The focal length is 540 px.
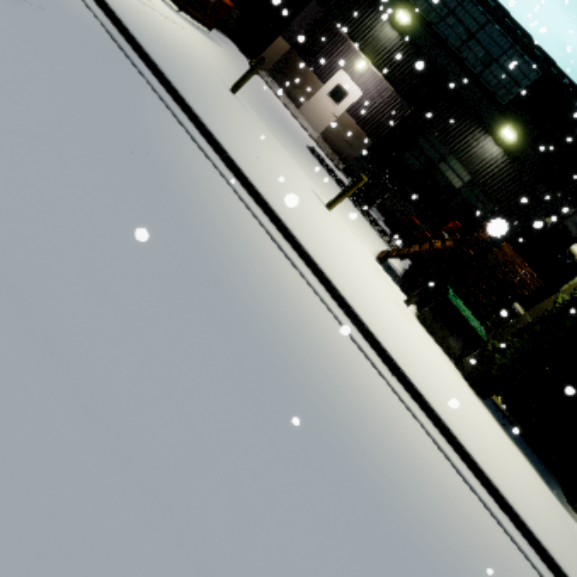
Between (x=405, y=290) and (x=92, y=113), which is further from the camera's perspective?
(x=405, y=290)

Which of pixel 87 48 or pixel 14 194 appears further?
pixel 87 48

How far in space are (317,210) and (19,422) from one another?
425 inches

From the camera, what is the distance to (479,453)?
34.5 ft

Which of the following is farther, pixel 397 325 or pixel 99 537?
pixel 397 325

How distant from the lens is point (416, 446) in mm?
8829

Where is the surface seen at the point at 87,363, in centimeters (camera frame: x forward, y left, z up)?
(388, 151, -56)

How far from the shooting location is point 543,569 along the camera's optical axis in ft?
32.0

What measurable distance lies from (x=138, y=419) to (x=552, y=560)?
28.9 ft

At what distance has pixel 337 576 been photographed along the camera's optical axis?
486 cm

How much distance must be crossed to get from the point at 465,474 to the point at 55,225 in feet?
26.1

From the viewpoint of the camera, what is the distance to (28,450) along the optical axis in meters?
3.01

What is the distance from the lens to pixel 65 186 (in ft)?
17.0

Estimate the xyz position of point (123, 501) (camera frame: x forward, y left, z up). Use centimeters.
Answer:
(338, 107, -138)

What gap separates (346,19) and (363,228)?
9.79 meters

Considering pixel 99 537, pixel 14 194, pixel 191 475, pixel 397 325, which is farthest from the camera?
pixel 397 325

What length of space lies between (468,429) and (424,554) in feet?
15.8

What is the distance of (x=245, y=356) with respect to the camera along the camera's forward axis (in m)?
6.09

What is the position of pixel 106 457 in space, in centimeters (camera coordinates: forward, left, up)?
(348, 122, -113)

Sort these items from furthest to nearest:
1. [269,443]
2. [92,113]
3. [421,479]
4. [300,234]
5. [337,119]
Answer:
1. [337,119]
2. [300,234]
3. [421,479]
4. [92,113]
5. [269,443]

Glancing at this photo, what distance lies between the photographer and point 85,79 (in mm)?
7507

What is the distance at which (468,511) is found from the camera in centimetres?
887

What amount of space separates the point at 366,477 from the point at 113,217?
13.8 ft
